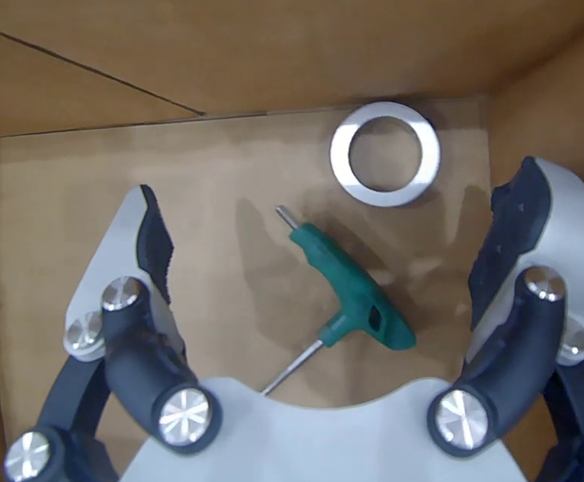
I want to know how far pixel x=449, y=220 is from the camera.
A. 180 mm
B. 39 mm
C. 83 mm
D. 18 mm

A. 180 mm

In terms of depth, which comes first from the camera: pixel x=449, y=335 or pixel x=87, y=403?
A. pixel x=87, y=403
B. pixel x=449, y=335

A. pixel x=87, y=403

From this vantage point, how far off is pixel x=62, y=401?
A. 19 mm
B. 179 mm
C. 40 mm
D. 84 mm

D. 84 mm

How long would a straight line from pixel x=139, y=221 to pixel x=62, y=401 be?
A. 45 mm
B. 23 mm

A. 45 mm

In the actual world, pixel x=449, y=335 is how far from pixel x=551, y=181?
A. 127 mm
B. 90 mm

A. 127 mm

Pixel x=551, y=181 closer than pixel x=335, y=165?
A. No
B. Yes

B. Yes

